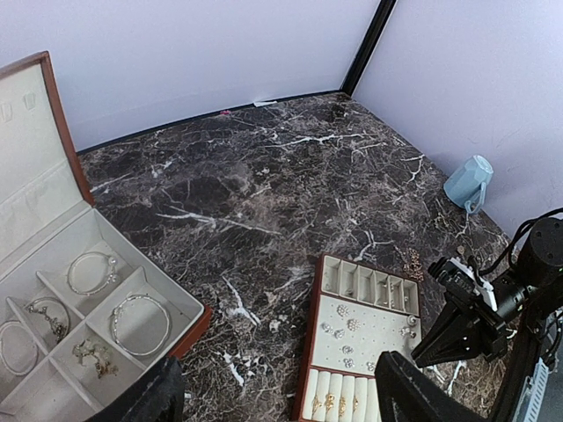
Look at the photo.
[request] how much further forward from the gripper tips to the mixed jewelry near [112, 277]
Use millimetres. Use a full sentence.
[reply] In the pointing direction, the distance still to close between the jaws and the mixed jewelry near [112, 277] is 180 millimetres.
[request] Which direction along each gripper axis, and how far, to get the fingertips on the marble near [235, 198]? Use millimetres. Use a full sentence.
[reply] Move 61 millimetres to the left, 71 millimetres down and 344 millimetres forward.
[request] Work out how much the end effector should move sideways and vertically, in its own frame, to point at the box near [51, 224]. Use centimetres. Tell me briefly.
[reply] You'd move 23.8 centimetres to the left and 3.0 centimetres down.
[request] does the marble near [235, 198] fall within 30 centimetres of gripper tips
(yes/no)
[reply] no
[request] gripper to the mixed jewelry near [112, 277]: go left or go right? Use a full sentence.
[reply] For alignment with the mixed jewelry near [112, 277], the direction of travel is left.
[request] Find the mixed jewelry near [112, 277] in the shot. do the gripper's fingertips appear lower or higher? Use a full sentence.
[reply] The gripper's fingertips are lower in the shot.
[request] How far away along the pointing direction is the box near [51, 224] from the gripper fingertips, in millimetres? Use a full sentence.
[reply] For the fingertips to be even with the box near [51, 224], the arm must advance 167 millimetres.
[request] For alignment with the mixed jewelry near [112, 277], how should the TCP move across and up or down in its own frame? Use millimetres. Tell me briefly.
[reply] Move 184 millimetres to the left and 100 millimetres down.
